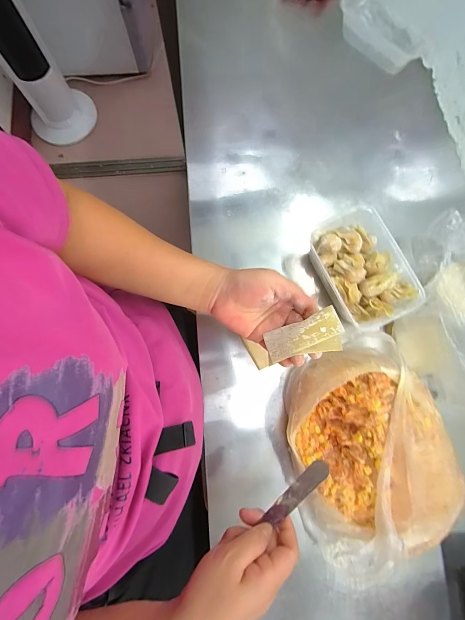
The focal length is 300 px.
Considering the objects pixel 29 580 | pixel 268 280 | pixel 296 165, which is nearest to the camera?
pixel 29 580

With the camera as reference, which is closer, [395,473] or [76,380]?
[76,380]

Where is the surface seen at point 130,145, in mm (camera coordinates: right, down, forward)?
(-589, -952, 1709)

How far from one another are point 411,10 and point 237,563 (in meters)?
0.93

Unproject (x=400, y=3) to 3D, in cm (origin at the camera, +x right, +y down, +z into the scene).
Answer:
(32.8, -59.7, 57.6)

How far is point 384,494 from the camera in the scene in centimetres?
33.1

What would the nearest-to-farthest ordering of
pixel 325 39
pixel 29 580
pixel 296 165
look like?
pixel 29 580 → pixel 325 39 → pixel 296 165

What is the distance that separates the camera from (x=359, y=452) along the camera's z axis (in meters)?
0.36

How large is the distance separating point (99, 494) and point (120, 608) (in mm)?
177

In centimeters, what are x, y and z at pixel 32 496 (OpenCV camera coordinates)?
(-10.8, 10.1, 16.0)

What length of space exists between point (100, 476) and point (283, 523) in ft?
0.67

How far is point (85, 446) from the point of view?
0.18 m

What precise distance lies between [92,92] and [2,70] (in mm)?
439

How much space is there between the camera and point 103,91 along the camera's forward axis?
1463 mm

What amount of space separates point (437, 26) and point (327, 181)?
398 millimetres

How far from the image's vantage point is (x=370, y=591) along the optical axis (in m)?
0.39

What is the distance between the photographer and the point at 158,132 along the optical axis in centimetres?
165.7

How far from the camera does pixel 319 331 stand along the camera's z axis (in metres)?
0.30

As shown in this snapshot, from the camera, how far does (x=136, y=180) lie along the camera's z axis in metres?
1.37

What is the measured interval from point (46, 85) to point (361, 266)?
1.49 m

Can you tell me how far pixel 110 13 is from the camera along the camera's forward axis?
1133 mm

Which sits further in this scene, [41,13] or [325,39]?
[41,13]

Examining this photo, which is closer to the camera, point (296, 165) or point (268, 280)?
point (268, 280)
